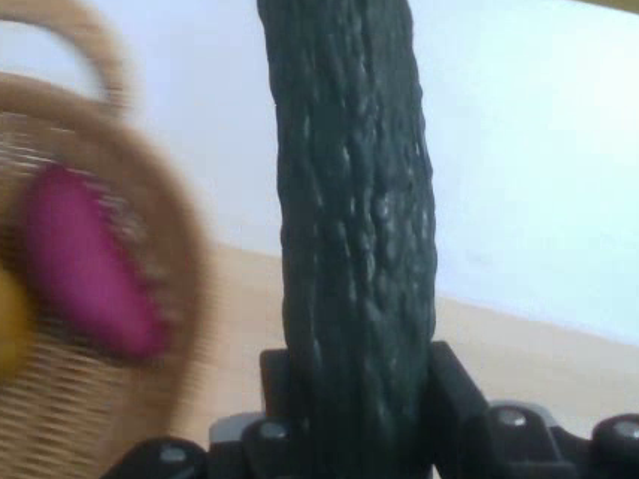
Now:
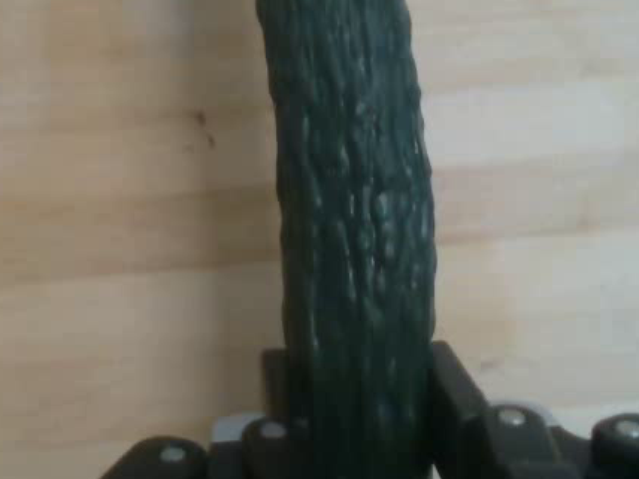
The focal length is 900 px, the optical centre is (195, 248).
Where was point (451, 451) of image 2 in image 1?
on the gripper
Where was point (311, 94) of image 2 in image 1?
moved
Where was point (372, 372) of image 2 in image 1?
moved
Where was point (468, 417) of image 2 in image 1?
on the gripper
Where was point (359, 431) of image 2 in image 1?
moved
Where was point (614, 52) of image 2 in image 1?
out of view
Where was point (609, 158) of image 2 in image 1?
out of view
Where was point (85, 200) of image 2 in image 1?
out of view
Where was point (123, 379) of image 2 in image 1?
out of view
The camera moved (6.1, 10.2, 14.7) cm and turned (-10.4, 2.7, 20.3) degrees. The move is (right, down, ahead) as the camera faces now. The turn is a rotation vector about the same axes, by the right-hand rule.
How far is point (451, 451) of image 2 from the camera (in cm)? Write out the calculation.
Same point in image 1: it moves with the camera, so can't triangulate
Depth by eye ≈ 15.1 cm
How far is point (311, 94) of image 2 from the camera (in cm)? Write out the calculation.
Same point in image 1: it moved, so can't triangulate
Depth by eye ≈ 16.8 cm
